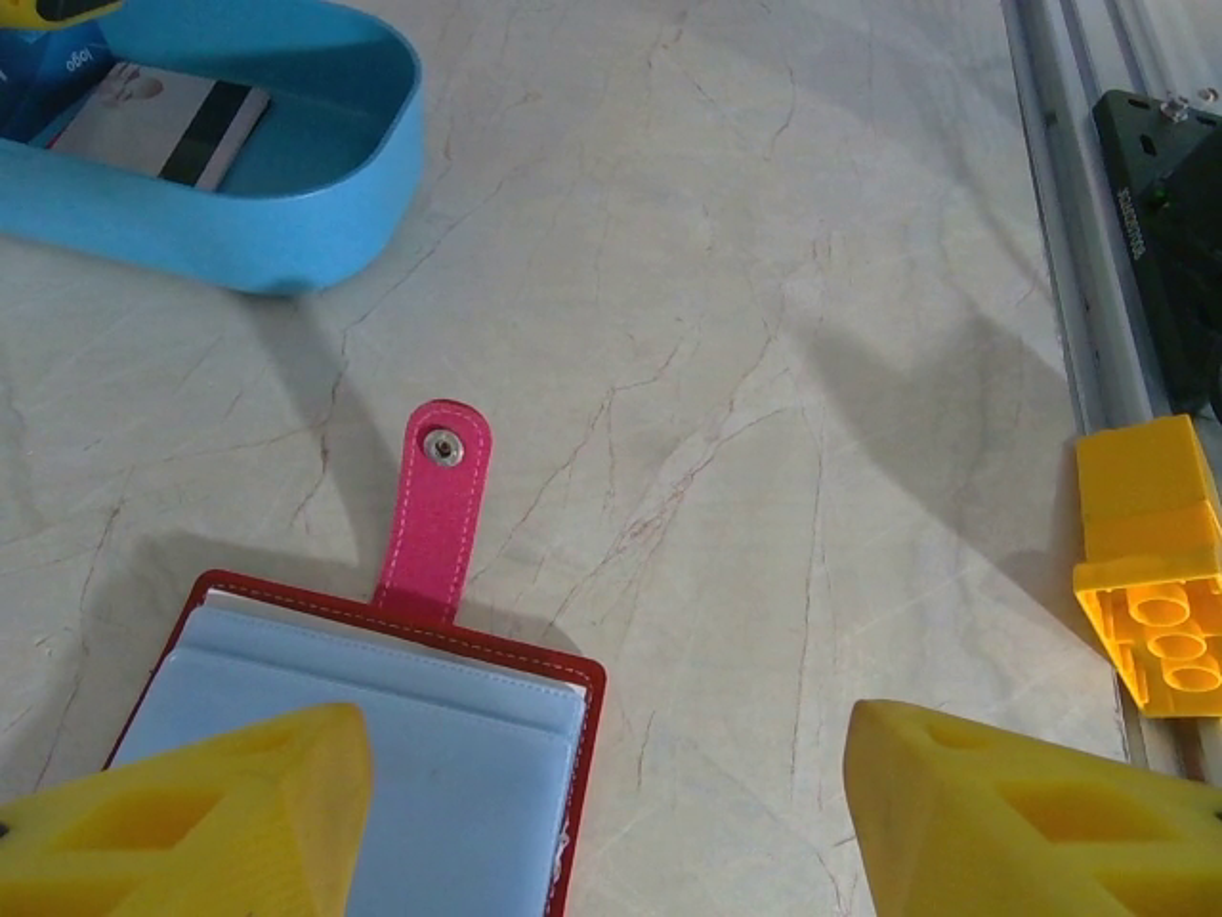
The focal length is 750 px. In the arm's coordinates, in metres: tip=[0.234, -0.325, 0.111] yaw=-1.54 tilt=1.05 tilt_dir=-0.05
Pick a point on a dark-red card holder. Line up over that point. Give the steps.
Dark-red card holder: pixel (459, 784)
Where the gripper would land: (552, 836)
Offset right in the picture ~ -0.021 m
Offset up in the picture ~ 0.010 m
Picture right, in the arm's axes = (cos(yaw), sin(yaw)) = (cos(-1.54), sin(-1.54)) = (0.031, -1.000)
Picture up, in the arm's axes = (-sin(yaw), cos(yaw)) = (1.000, 0.031)
Move = offset right * picture right + offset up * picture up = -0.021 * (0.031, -1.000) + 0.010 * (1.000, 0.031) = (0.009, 0.021) m
Target = tip + move = (0.234, -0.325) + (0.009, 0.021) = (0.243, -0.304) m
Distance to move = sqrt(0.009**2 + 0.021**2) = 0.023 m
Lined up before moving (within 0.02 m)? 0.023 >= 0.02, so no
